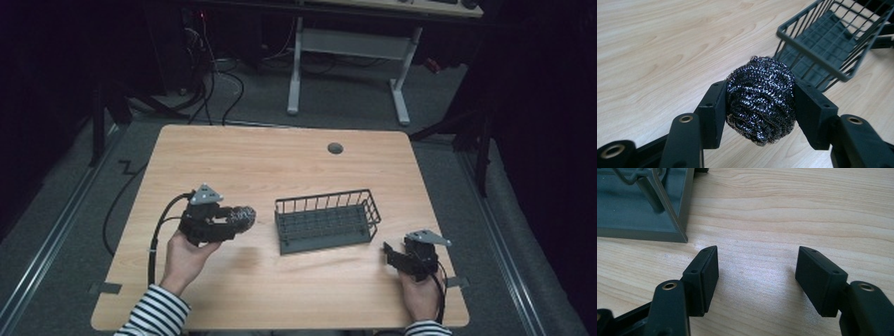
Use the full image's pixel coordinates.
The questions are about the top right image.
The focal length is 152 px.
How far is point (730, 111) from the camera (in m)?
0.09
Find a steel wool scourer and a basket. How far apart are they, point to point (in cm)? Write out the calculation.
Steel wool scourer: pixel (760, 99), depth ≈ 8.8 cm
Basket: pixel (828, 41), depth ≈ 29.5 cm
Difference across the image ≈ 18.0 cm
Depth difference = 29.5 - 8.8 = 20.7 cm
Total distance = √(difference across the image² + depth difference²) = √(18.0² + 20.7²) = 27.4 cm
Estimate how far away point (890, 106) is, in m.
0.27
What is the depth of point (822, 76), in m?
0.22
